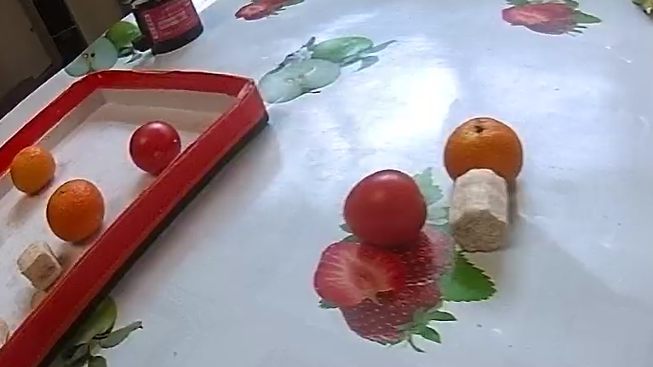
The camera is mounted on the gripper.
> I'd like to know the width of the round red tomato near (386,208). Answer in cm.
3.4 cm
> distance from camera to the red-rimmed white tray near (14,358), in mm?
204 mm
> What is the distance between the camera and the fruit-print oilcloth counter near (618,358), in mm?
164 mm
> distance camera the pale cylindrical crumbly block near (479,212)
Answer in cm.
19.6 cm
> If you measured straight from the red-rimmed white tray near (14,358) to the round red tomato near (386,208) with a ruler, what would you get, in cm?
17.8 cm
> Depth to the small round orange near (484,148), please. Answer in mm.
214 mm
